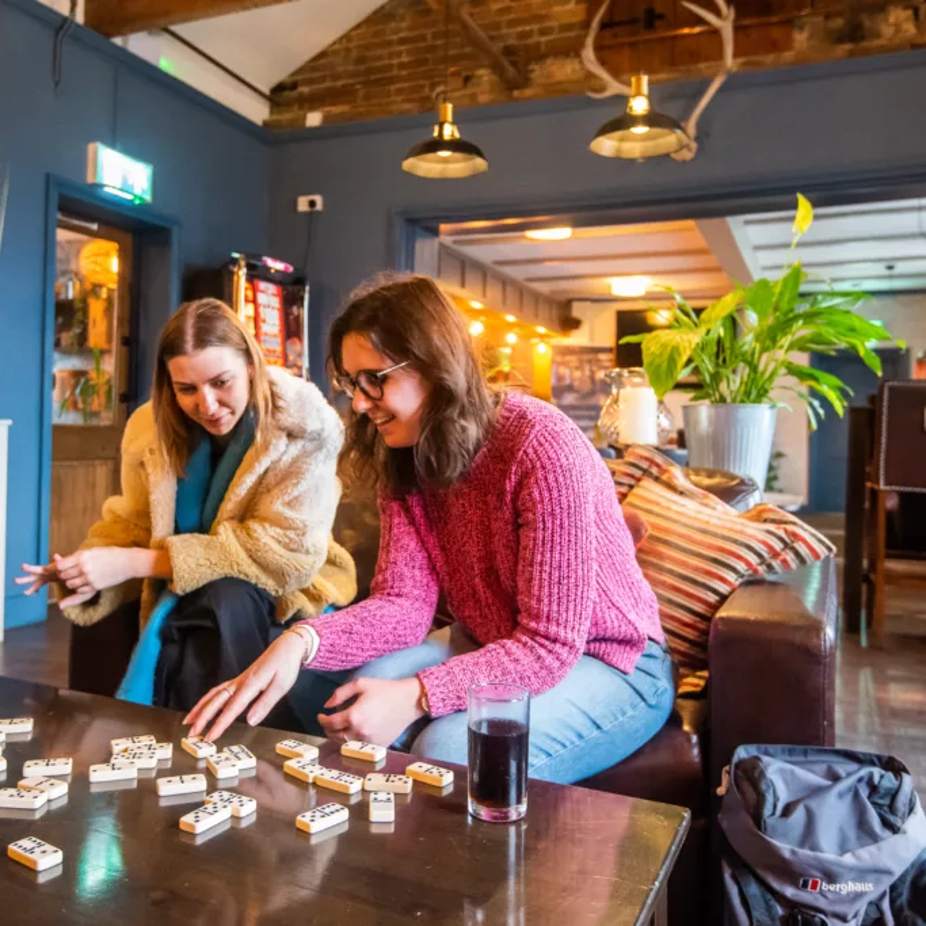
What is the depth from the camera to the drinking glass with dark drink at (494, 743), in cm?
90.6
